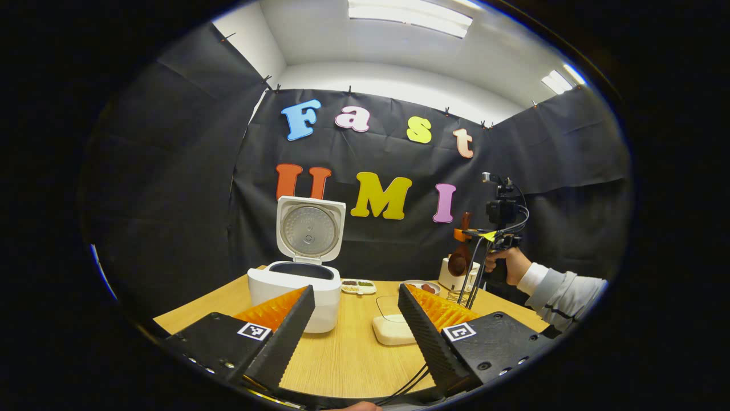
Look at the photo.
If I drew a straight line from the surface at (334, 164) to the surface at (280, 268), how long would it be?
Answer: It comes to 74.9 cm.
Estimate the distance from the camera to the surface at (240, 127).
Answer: Estimated at 83.3 cm.
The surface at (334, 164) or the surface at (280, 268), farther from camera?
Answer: That would be the surface at (334, 164).
